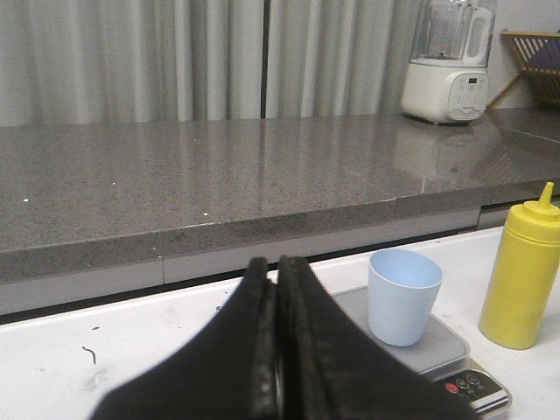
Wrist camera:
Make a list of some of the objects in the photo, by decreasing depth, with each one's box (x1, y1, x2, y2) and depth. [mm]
wooden rack: [501, 30, 560, 106], 1523 mm
white blender: [402, 0, 496, 123], 1207 mm
yellow squeeze bottle: [479, 182, 560, 349], 479 mm
light blue cup: [368, 248, 443, 346], 470 mm
gray digital kitchen scale: [333, 288, 469, 381], 454 mm

